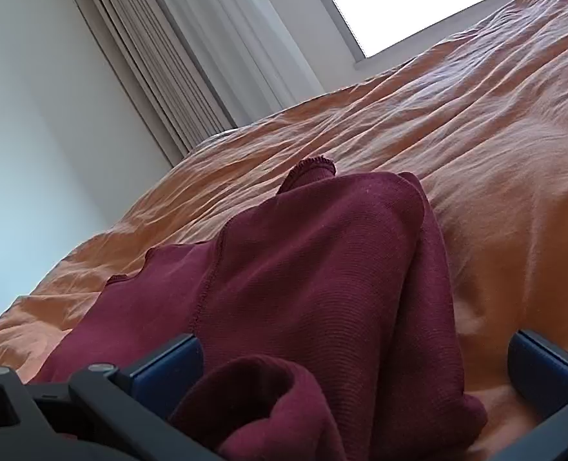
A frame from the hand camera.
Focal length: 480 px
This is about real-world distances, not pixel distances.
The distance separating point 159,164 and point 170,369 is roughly 3.1 metres.
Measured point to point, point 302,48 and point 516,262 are 2.8 metres apart.
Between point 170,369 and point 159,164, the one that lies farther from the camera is point 159,164.
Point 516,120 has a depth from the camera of 0.3 metres.
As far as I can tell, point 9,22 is 2.3 metres from the camera.
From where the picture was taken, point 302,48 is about 2.7 metres away.
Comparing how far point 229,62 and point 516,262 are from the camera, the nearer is point 516,262.
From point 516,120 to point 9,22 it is 2.9 metres.
